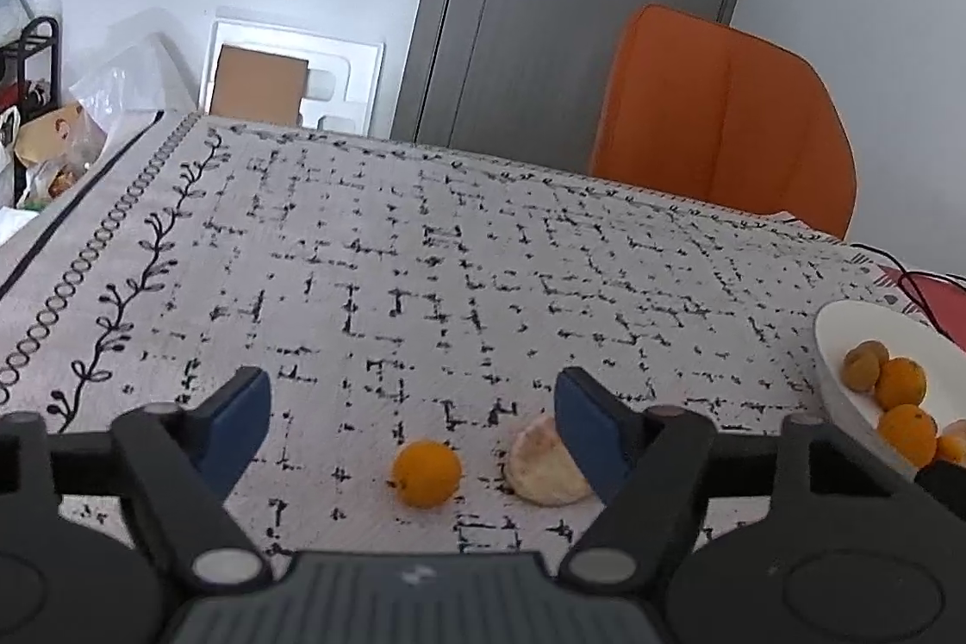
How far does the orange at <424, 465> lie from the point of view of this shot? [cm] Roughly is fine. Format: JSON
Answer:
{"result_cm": 22}
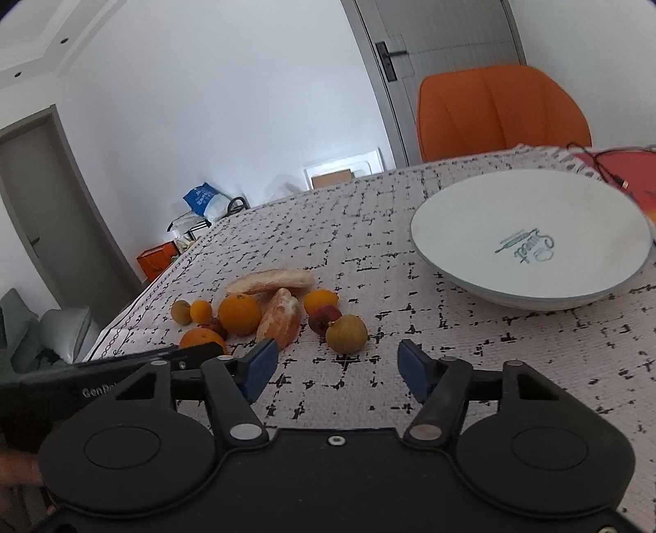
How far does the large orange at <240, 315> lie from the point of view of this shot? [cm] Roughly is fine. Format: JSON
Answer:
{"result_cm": 24}
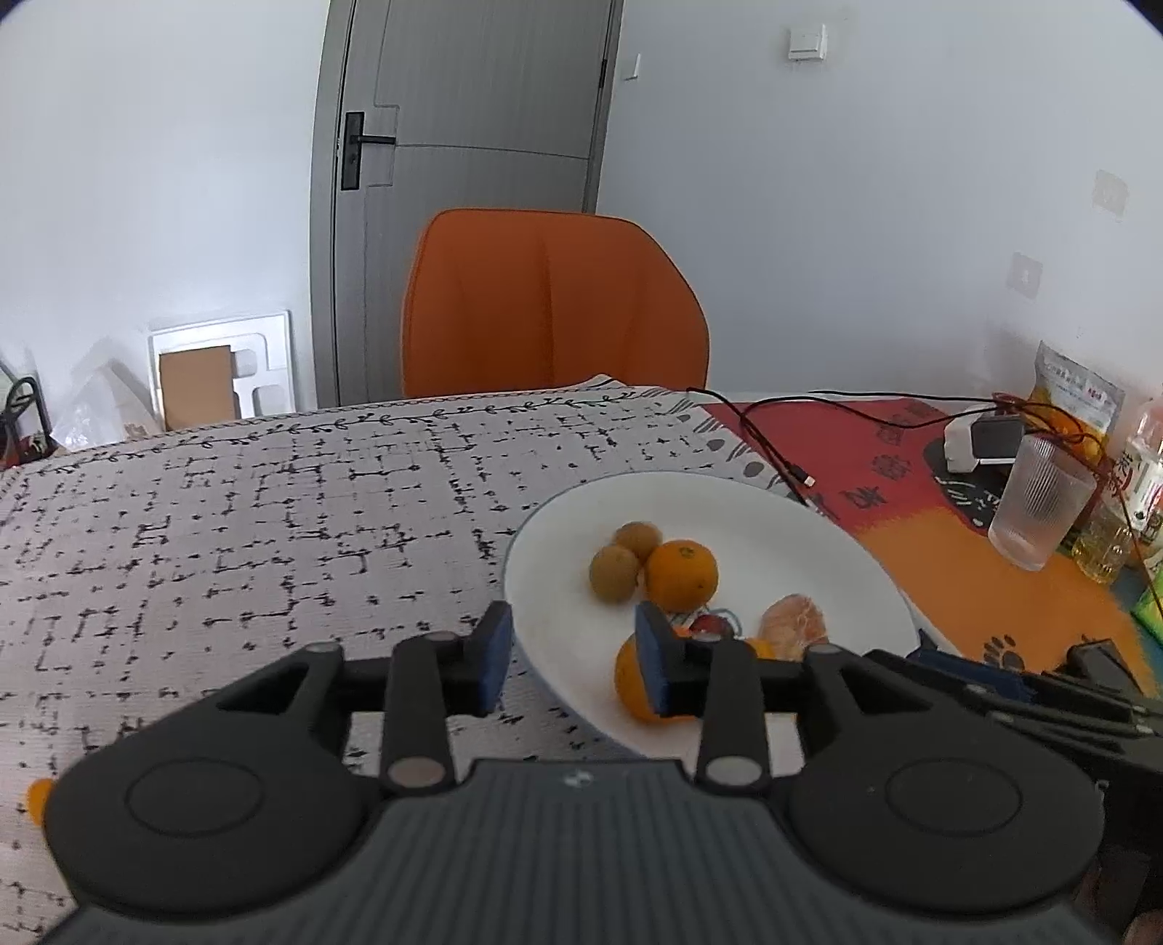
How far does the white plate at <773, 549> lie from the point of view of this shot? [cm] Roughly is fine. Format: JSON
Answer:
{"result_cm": 30}
